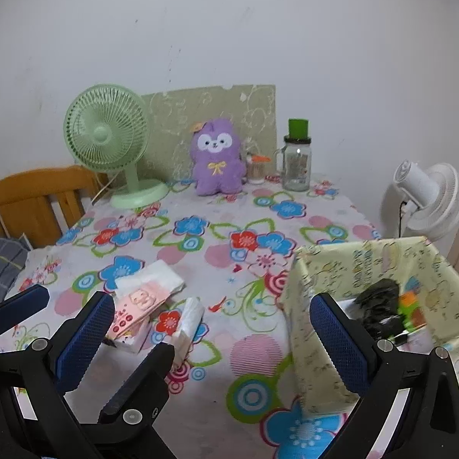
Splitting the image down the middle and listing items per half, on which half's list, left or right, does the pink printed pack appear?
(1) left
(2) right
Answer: 1
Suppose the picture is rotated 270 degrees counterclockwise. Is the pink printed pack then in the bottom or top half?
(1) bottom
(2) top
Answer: 2
